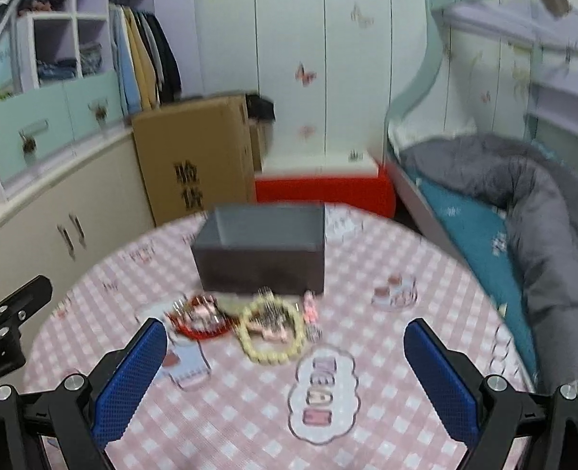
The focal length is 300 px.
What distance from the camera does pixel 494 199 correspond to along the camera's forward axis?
1023 millimetres

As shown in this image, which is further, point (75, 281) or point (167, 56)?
point (167, 56)

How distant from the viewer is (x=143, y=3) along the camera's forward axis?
1.185m

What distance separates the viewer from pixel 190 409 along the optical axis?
210mm

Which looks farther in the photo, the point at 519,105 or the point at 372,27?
the point at 519,105

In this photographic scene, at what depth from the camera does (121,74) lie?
3.373 ft

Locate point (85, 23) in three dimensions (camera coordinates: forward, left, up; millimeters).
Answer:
(783, 860, 907)

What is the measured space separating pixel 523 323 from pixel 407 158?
106.8cm

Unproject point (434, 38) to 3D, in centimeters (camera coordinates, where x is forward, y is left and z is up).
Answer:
(132.8, -87.7, 118.4)

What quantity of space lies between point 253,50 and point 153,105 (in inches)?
26.68

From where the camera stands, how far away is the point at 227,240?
1.328 feet

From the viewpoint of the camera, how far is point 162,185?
1181mm

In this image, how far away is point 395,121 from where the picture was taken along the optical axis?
5.345ft

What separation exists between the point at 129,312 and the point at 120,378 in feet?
0.926

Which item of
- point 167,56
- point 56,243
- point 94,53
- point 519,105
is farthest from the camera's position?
point 519,105

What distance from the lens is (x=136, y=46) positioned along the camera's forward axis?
1.033 m

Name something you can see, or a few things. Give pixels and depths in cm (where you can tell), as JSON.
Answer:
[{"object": "cream bead bracelet", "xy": [270, 331]}, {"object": "red box", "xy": [323, 192], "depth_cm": 155.4}, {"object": "pink checked cloth", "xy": [237, 430], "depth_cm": 19.6}, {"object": "red bracelet", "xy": [198, 321]}, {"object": "cardboard carton", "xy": [198, 156], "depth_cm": 111.3}, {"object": "dark grey open box", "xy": [261, 255], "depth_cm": 29.8}]

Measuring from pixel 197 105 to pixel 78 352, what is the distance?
104.4cm
